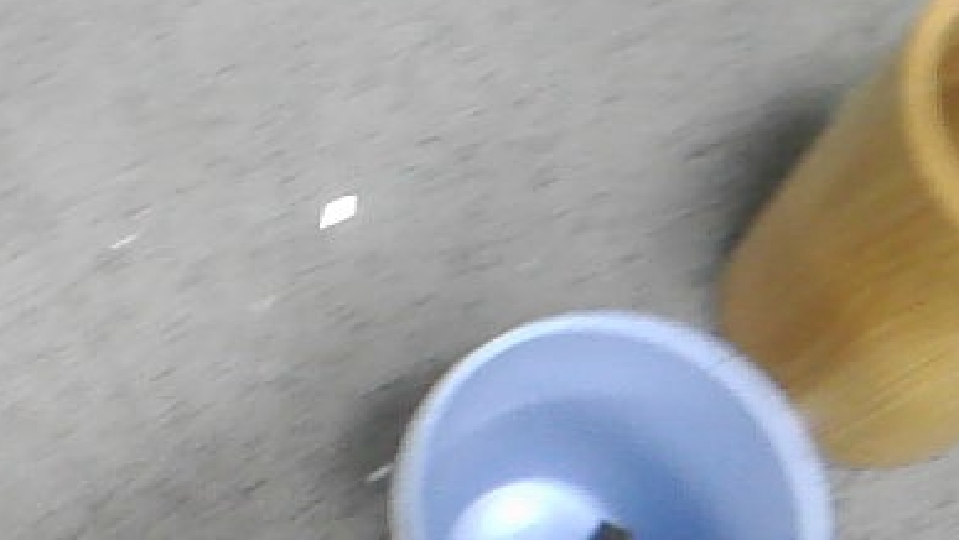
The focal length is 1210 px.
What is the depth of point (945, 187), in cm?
21.3
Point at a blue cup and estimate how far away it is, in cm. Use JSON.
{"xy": [581, 422], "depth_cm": 28.1}
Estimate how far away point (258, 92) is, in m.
0.357
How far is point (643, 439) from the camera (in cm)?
27.5
